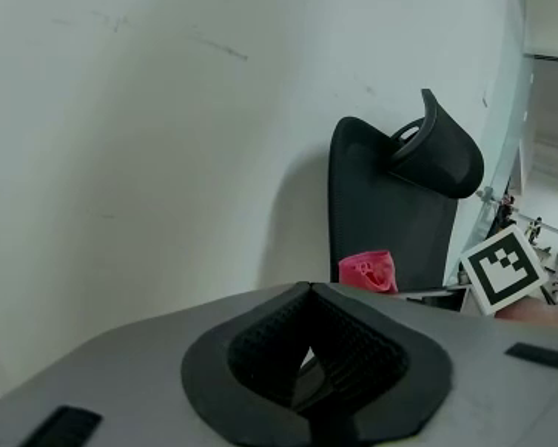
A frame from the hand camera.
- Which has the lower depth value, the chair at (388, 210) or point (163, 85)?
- The nearer one is point (163, 85).
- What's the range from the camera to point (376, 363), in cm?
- I'd estimate 7.2 cm.
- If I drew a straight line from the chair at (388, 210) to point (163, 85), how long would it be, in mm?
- roughly 422 mm
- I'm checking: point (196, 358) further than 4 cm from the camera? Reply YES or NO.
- YES
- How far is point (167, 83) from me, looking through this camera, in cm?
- Its depth is about 23.6 cm.
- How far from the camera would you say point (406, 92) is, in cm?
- Somewhere near 42.1 cm.
